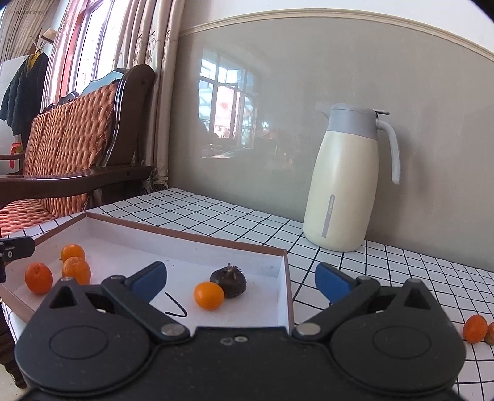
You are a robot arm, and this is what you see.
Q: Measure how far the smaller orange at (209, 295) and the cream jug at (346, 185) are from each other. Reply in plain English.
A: Taking depth into account, the smaller orange at (209, 295) and the cream jug at (346, 185) are 29.6 cm apart.
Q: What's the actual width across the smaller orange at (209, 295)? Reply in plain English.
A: In reality, the smaller orange at (209, 295) is 3.5 cm wide.
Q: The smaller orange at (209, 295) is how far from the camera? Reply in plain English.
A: The smaller orange at (209, 295) is at a depth of 23.6 cm.
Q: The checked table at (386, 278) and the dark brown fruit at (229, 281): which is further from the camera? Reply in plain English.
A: Of the checked table at (386, 278) and the dark brown fruit at (229, 281), the more distant from the viewpoint is the checked table.
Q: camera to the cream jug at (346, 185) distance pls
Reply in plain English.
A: From the lens, the cream jug at (346, 185) is about 38.0 cm away.
